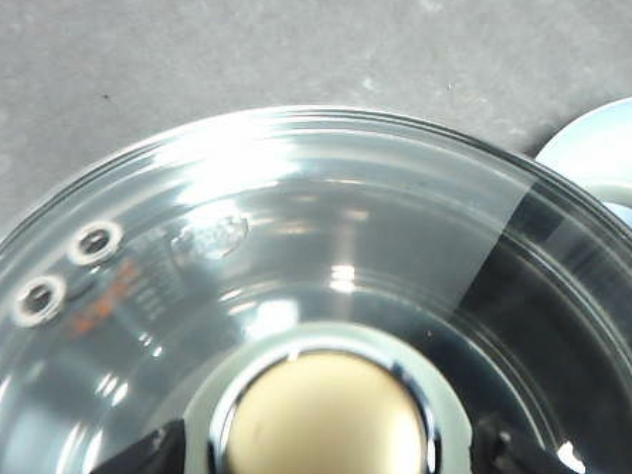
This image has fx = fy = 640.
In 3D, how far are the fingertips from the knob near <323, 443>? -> I estimate 7 mm.
